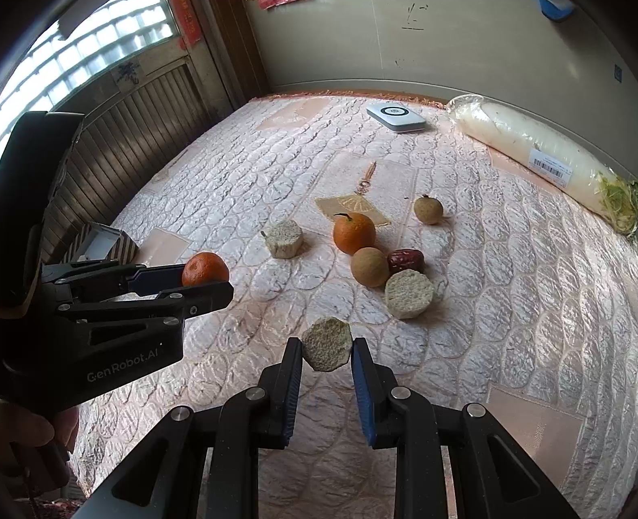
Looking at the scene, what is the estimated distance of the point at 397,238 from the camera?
19.8 cm

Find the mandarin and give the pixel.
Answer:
(204,269)

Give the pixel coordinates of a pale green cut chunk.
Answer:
[327, 348]

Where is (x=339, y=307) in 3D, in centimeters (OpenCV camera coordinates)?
(1.4, 3.4, 17.1)

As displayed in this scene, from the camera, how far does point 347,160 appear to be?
0.916 ft

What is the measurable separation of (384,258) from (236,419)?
0.440ft

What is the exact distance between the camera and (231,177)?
306 mm

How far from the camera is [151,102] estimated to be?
1.376 feet

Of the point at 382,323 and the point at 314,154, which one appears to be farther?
the point at 314,154

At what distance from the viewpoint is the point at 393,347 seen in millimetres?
147

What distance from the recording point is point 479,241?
7.13 inches

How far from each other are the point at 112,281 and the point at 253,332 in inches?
4.34

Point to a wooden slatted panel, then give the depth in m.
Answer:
[129,149], 0.420 m

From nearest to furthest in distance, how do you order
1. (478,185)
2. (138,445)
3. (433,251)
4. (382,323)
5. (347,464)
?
(138,445)
(347,464)
(382,323)
(433,251)
(478,185)

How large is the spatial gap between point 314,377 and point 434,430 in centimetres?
10.1

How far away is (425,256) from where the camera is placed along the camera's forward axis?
0.598 feet

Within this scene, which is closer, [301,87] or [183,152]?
[183,152]

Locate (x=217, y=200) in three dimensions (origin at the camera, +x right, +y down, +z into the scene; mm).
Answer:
(-123, -74, 282)

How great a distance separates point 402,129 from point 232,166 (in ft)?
0.80

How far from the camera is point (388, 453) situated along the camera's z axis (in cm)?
10.7
